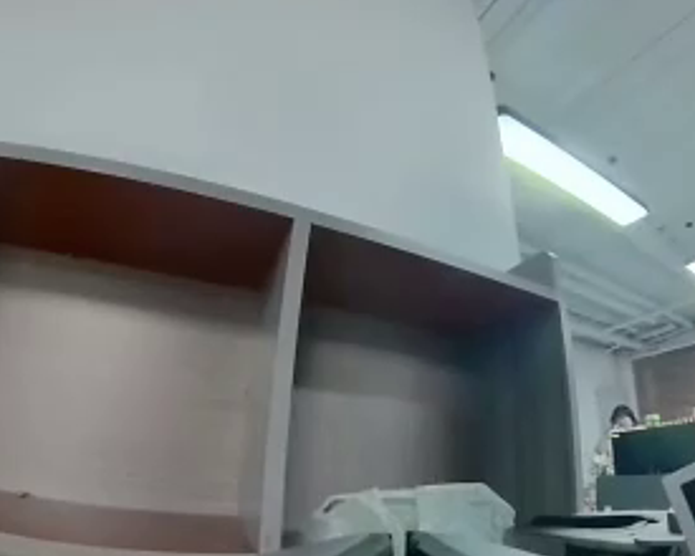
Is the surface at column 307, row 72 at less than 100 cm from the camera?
yes
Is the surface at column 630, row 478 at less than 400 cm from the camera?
yes
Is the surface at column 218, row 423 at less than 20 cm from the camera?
no
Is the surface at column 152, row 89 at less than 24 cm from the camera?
no
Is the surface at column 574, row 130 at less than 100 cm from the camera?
no
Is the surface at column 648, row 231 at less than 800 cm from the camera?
yes
